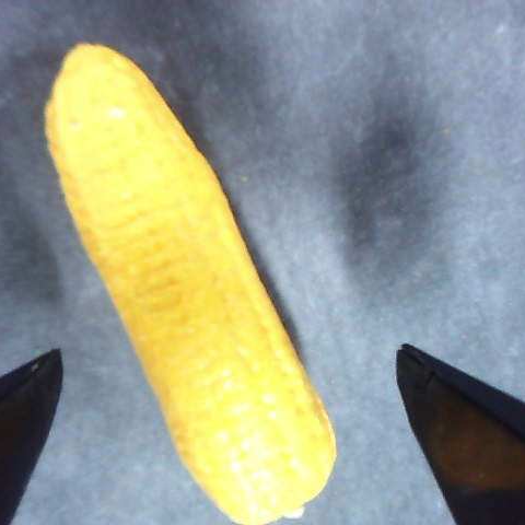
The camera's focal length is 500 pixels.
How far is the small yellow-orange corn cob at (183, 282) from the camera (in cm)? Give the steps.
Physical size: about 3.9 cm
Edge pixels: (118, 313), (248, 252)
Size in pixels = sqrt((248 - 118)^2 + (313 - 252)^2) = 144 px
Depth = focal length * physical size / size in pixels = 500 * 3.9 / 144 = 13.5 cm
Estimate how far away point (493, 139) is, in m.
0.165
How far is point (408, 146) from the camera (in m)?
0.162
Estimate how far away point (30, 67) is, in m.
0.146
